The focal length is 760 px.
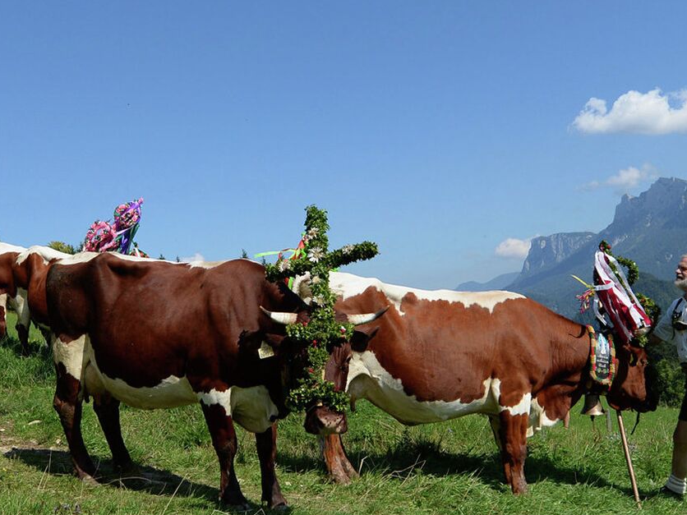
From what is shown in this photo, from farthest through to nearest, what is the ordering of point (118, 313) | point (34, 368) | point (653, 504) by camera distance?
point (34, 368), point (653, 504), point (118, 313)

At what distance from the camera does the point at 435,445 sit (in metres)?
10.5

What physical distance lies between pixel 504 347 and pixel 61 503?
5329 mm

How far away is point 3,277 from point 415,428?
27.8ft

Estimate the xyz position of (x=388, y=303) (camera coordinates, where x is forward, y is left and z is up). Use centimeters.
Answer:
(915, -54, -57)

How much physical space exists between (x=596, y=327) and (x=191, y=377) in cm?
558

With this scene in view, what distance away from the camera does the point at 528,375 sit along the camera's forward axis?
9.28 metres

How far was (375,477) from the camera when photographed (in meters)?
8.96

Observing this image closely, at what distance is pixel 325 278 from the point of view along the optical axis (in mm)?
6108

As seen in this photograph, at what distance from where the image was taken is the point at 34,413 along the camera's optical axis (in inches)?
419

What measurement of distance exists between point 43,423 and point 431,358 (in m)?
5.29

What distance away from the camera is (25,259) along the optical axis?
14.2m

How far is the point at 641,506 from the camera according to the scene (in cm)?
857

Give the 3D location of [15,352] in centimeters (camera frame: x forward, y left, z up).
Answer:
(1490, 643, -189)

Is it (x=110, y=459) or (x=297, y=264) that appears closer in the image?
(x=297, y=264)

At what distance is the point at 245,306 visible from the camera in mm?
6651

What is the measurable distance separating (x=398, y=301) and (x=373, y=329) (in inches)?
82.8

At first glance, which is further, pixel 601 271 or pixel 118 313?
pixel 601 271

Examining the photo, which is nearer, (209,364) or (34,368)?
(209,364)

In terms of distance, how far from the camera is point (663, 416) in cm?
2263

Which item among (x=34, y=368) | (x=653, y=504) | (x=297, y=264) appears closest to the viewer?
(x=297, y=264)

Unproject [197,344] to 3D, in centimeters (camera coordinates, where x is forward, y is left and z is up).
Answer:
(683, 131, -79)

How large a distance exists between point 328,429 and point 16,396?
25.3ft
